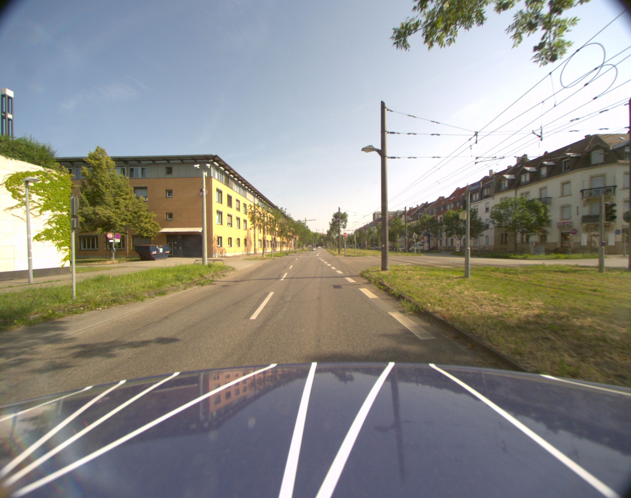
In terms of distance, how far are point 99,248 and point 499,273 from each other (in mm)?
44277

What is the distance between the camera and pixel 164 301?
771 centimetres

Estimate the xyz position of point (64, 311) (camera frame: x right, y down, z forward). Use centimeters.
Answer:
(-630, 158, 572)

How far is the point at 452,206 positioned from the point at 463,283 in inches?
2525

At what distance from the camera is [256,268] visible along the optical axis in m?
18.9

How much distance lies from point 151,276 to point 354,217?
34.2 m

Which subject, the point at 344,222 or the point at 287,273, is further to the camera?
the point at 344,222

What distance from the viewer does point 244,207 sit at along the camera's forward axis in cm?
4330

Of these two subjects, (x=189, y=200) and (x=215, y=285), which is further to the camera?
(x=189, y=200)

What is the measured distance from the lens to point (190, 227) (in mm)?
31203

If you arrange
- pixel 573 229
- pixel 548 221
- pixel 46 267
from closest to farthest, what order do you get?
pixel 46 267 → pixel 548 221 → pixel 573 229

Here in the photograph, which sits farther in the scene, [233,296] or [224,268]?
[224,268]

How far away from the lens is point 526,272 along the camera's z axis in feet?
40.3

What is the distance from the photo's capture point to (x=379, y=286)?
8.55 m

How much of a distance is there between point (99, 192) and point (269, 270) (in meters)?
21.5

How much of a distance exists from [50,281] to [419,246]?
211ft

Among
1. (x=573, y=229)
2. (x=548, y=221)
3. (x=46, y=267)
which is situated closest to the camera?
(x=46, y=267)

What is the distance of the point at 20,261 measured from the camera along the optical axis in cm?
1113

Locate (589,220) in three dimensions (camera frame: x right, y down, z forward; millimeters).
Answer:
(36033, -3681, 30293)

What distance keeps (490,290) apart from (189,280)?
467 inches

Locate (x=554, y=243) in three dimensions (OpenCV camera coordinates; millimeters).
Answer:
(36352, -882, 34993)

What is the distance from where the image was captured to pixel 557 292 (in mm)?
7264

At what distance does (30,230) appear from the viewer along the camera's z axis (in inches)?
453
